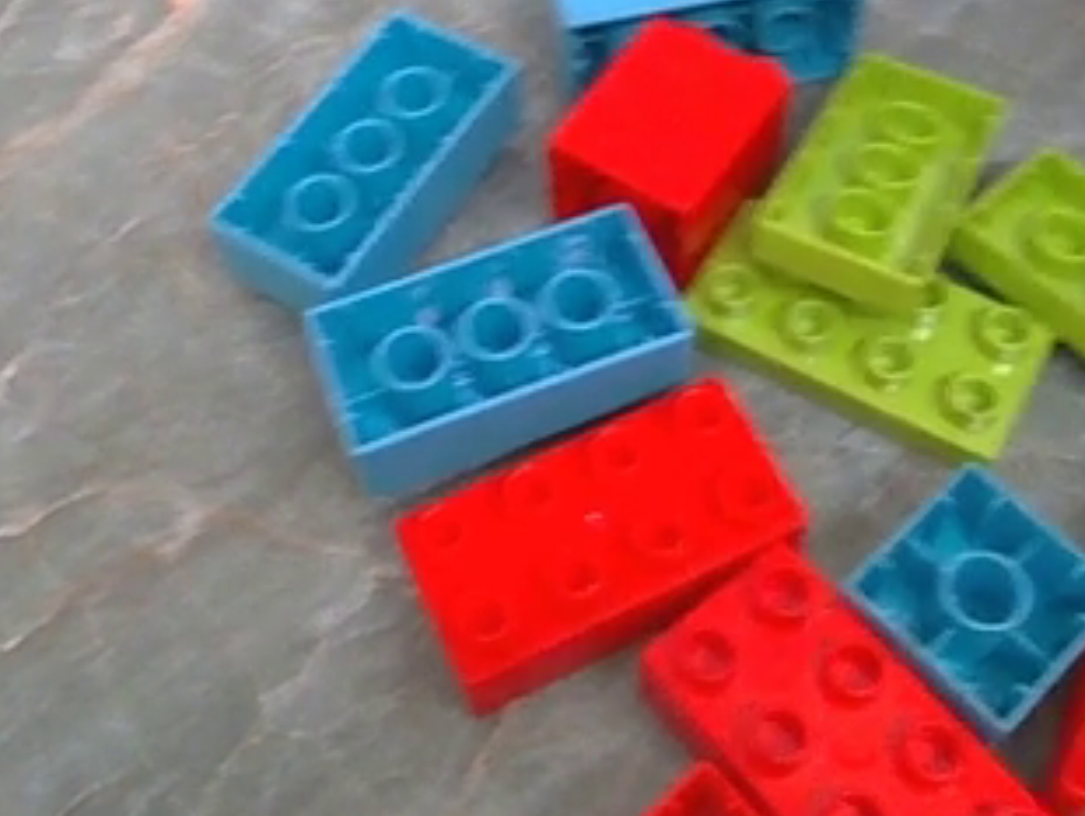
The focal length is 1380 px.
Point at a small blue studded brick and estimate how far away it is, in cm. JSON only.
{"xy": [376, 166], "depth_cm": 26.9}
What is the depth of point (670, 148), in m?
0.26
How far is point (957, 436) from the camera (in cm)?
24.5
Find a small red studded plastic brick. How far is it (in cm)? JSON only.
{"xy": [775, 677], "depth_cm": 21.5}
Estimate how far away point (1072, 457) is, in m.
0.25
